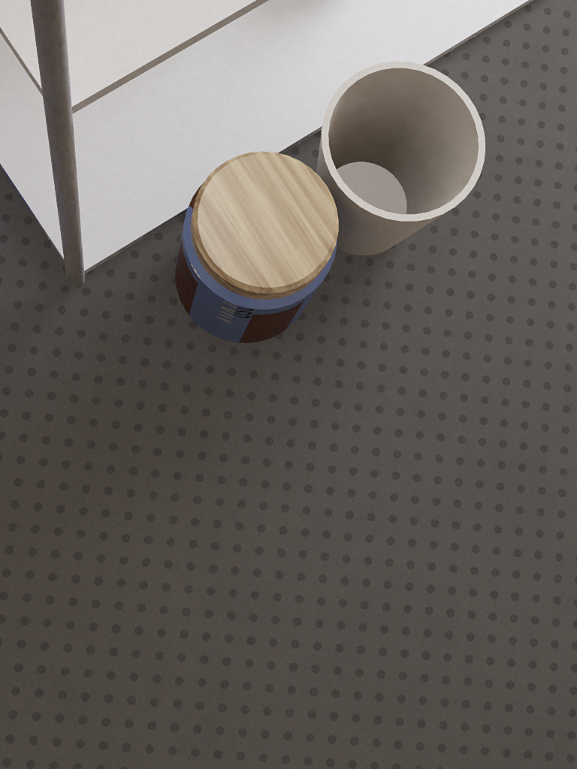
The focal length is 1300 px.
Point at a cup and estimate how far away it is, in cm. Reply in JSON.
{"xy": [397, 152], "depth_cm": 63.2}
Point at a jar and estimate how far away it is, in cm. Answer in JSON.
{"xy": [255, 246], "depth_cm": 53.6}
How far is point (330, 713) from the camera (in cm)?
60.7
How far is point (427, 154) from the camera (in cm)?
61.3
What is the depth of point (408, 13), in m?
0.663
